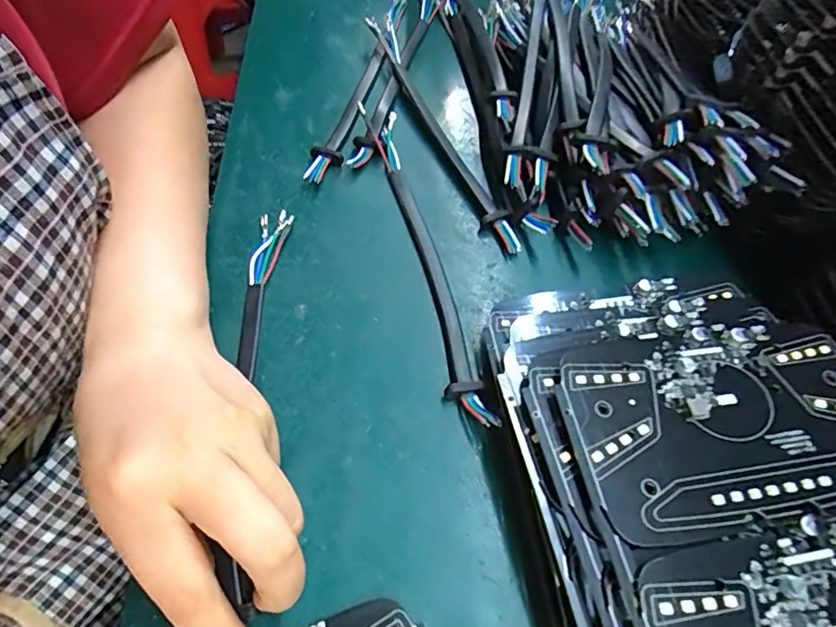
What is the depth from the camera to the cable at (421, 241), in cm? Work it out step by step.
Edges: (358, 100), (478, 422)
Real size across the view ≈ 18.6 cm
Apparent size = √((478 - 358)² + (422 - 100)²) = 344 px
Focal length ≈ 520 px
Distance from the camera = focal length × real size / apparent size = 520 × 18.6 / 344 = 28.1 cm
